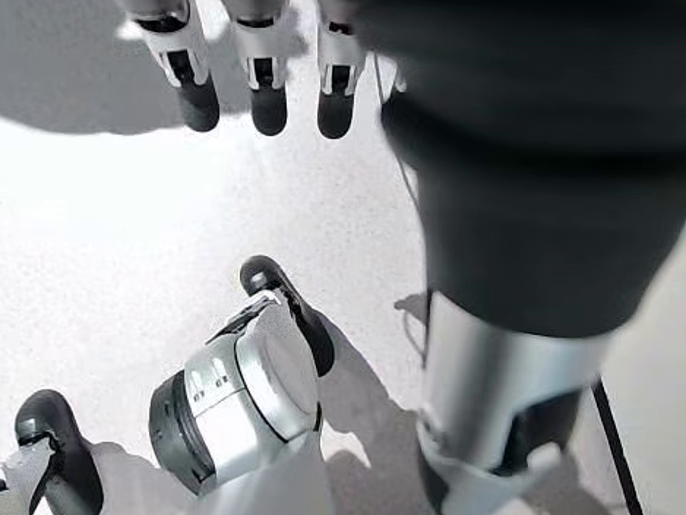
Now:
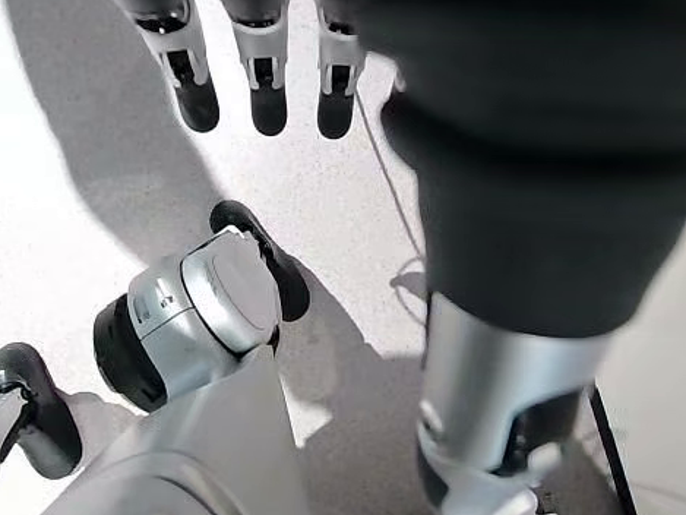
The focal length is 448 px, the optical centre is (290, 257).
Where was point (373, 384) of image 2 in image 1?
[396, 444]
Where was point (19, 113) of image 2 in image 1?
[64, 168]
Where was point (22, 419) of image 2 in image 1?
[49, 470]
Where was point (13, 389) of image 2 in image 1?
[42, 439]
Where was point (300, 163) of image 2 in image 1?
[329, 220]
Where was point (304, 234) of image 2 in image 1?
[331, 290]
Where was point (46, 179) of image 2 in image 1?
[85, 231]
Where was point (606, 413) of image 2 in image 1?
[634, 483]
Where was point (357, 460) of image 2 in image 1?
out of view
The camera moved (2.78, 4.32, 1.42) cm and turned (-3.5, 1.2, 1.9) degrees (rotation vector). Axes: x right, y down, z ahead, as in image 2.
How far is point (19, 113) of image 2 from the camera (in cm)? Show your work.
Match in image 1: (64, 168)
Lens distortion: too large to triangulate
Depth by eye: about 66.7 cm
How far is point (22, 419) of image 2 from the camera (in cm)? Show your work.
Match in image 1: (49, 470)
Lens distortion: too large to triangulate
Depth by eye: about 61.6 cm
